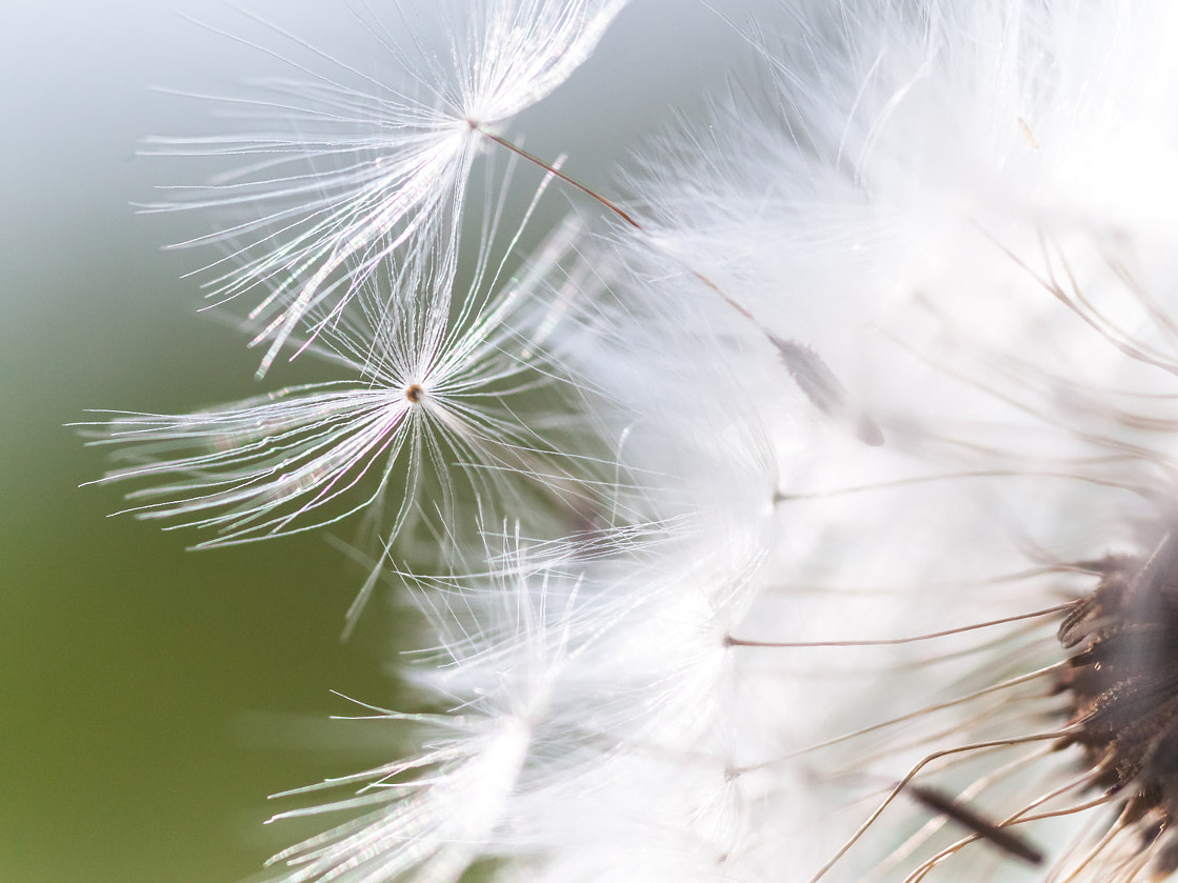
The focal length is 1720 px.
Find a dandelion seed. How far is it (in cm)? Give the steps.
Pixel: (384, 422)
Edges: (137, 498), (546, 366)
Apparent size = √((546 - 137)² + (498 - 366)²) = 430 px
Real size ≈ 1.1 cm
Distance = focal length · real size / apparent size = 1720 · 1.1 / 430 = 4.4 cm
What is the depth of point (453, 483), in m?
0.05
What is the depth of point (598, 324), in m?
0.04
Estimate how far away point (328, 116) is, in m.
0.04
